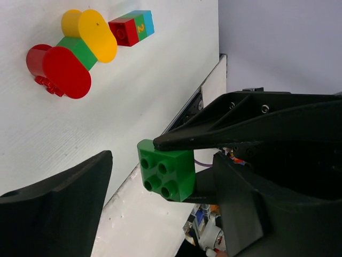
<question>Exercise: find the lateral displacement from the fingertips to the green brick @ x=167, y=170.</question>
<answer>Right by 0.4 centimetres</answer>
